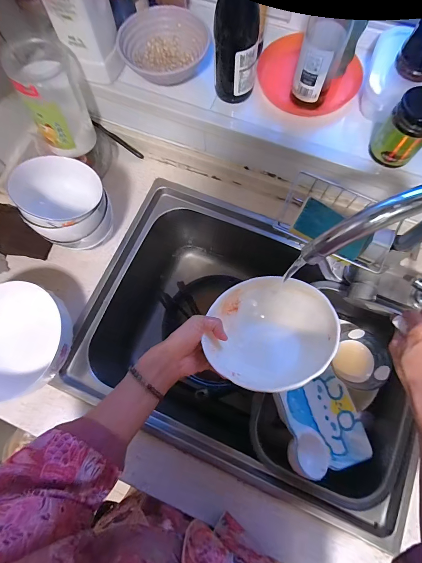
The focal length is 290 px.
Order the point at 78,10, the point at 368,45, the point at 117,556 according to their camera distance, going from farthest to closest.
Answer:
1. the point at 368,45
2. the point at 78,10
3. the point at 117,556

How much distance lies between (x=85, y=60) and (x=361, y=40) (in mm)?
497

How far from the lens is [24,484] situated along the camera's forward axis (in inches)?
11.39

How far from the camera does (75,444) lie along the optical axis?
326mm

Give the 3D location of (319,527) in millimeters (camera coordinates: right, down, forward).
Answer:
(167, 377, 452)

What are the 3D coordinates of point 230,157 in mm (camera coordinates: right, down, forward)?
(39, -248, 587)

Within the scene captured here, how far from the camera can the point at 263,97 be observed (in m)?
0.538

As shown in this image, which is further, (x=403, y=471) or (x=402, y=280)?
(x=402, y=280)

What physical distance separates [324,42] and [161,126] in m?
0.315

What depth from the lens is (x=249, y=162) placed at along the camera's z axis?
1.910 ft

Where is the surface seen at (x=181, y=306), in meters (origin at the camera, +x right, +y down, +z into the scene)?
(-0.061, 0.053, 0.620)

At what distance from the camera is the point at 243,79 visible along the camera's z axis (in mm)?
484

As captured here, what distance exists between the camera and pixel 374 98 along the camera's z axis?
1.643 ft

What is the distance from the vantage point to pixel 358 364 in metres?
0.552

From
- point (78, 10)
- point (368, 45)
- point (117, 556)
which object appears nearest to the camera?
point (117, 556)

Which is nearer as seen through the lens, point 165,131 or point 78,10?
point 78,10

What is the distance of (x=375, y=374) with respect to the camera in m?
0.551

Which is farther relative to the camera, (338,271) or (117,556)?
(338,271)

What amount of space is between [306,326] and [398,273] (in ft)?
0.853

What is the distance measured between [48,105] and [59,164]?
124 mm

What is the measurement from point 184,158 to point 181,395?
21.02 inches

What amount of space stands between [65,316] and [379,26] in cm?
74.6

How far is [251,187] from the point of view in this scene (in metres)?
0.619
